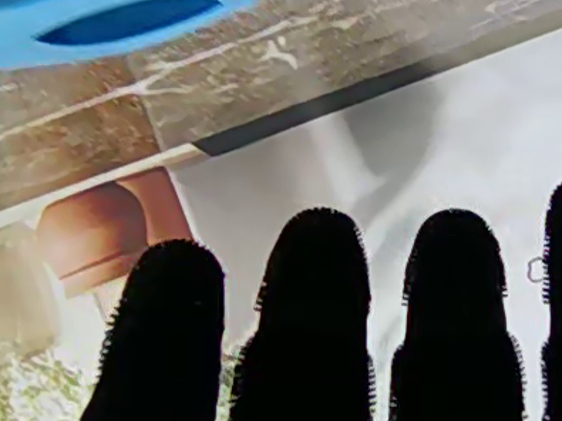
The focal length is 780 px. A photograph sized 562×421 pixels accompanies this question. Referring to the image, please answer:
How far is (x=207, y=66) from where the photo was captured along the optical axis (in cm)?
38.5

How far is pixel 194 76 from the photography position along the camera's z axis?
39.5cm

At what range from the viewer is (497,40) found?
22.99 inches

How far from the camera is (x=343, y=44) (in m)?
0.430

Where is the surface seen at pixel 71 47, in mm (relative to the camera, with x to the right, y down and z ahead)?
(-54, -45, 227)

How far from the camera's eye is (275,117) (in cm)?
60.0

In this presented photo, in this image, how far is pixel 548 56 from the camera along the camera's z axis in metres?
0.637

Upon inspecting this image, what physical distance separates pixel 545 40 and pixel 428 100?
11.6cm

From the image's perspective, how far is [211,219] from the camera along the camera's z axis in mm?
654

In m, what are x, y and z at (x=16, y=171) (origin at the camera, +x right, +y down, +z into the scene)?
(-0.139, -0.023, 0.470)

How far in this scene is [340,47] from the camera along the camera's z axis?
43.5 cm

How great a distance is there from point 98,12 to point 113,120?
0.215 meters

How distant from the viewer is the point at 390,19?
407 mm

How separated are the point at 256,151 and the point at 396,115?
0.385ft

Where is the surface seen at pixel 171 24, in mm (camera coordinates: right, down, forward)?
(-29, -53, 231)

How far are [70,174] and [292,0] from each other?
239mm

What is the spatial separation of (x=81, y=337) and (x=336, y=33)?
0.351 m
